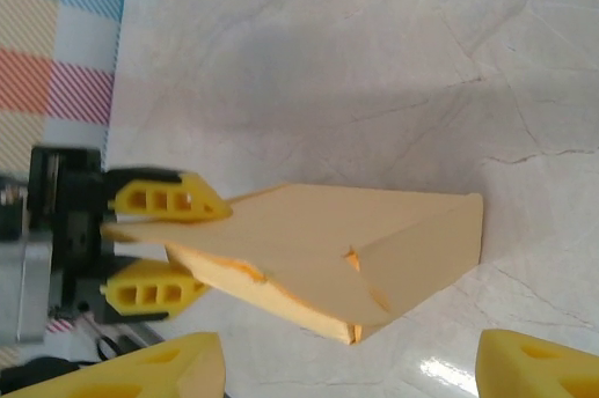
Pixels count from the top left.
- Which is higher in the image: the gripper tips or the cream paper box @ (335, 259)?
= the cream paper box @ (335, 259)
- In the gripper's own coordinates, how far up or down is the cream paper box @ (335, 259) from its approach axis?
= down 3.0 cm
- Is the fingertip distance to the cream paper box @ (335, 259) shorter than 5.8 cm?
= no
